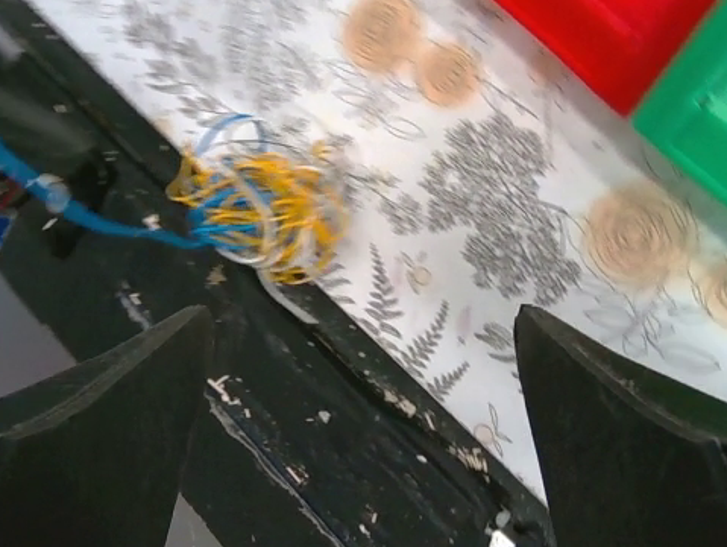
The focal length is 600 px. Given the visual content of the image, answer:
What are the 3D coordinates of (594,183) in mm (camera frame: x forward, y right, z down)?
(236, 93, -36)

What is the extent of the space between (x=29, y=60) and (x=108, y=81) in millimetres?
78

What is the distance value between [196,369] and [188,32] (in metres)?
0.248

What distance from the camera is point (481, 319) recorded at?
0.258 meters

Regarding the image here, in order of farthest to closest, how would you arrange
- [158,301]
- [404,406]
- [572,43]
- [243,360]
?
[158,301], [243,360], [404,406], [572,43]

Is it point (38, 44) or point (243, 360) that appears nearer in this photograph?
point (243, 360)

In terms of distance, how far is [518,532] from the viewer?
25.9 centimetres

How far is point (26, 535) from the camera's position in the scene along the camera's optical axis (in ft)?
0.235

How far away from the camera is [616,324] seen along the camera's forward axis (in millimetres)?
235

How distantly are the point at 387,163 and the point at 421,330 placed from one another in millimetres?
78

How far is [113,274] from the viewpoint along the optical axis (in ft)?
1.161

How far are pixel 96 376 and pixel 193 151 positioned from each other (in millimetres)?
245

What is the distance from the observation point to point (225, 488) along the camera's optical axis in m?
0.319

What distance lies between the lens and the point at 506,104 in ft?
0.822

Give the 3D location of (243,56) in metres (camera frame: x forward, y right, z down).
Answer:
(0.307, -0.063, -0.113)

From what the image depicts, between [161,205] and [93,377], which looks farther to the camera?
[161,205]

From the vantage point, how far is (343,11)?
282mm

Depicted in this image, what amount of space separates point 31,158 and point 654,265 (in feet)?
0.718

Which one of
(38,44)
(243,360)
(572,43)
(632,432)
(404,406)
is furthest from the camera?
(38,44)

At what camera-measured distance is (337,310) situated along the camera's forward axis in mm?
293

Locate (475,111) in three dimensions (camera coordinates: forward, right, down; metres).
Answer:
(0.256, 0.049, -0.070)

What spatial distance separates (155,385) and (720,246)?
20.4 centimetres

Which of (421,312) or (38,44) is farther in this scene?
(38,44)
